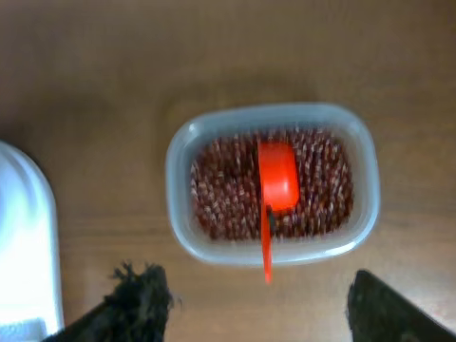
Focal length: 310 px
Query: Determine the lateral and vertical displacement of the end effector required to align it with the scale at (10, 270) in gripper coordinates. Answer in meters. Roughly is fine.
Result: 0.24 to the left / 0.13 down
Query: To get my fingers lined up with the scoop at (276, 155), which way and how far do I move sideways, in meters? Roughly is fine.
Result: 0.01 to the right
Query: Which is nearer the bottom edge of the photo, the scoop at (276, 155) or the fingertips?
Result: the fingertips
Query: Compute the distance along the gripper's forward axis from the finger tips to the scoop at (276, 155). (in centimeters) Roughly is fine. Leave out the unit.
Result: 16
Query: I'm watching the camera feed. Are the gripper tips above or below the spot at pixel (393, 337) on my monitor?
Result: above
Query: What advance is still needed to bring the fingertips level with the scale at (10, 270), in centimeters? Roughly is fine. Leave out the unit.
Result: 15
